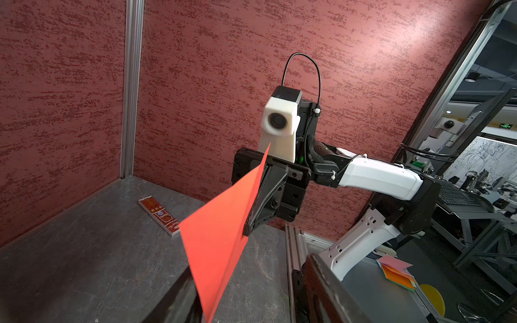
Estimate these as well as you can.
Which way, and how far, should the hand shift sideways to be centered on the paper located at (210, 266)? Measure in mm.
19 to the left
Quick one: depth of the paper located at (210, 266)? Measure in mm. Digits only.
76
